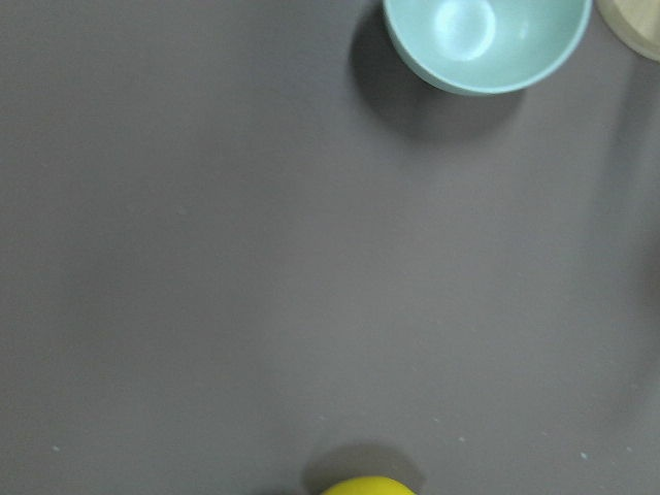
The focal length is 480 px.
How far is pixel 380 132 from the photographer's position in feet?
1.170

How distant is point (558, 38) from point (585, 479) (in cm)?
32.7

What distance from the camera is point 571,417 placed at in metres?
0.366

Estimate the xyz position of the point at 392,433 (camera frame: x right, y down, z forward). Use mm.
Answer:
(46, 141, 359)

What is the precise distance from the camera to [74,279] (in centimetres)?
34.6

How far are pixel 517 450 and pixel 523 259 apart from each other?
146 millimetres

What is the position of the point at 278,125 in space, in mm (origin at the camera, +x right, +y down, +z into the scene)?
(-39, -89, 353)

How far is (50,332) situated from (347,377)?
21.9cm

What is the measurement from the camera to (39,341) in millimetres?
345

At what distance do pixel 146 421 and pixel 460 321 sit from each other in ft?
0.801

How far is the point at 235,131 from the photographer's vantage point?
35.1cm

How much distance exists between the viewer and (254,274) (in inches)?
13.89

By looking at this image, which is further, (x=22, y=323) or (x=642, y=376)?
(x=642, y=376)

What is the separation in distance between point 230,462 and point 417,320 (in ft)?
0.572

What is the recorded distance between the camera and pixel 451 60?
0.353 m

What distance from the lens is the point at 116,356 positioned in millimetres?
348

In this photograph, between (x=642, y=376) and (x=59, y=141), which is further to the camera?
(x=642, y=376)

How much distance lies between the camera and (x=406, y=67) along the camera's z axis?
357 millimetres

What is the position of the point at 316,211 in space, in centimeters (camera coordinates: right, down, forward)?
(-1.1, -2.5, 35.5)

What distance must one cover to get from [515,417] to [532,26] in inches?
11.39
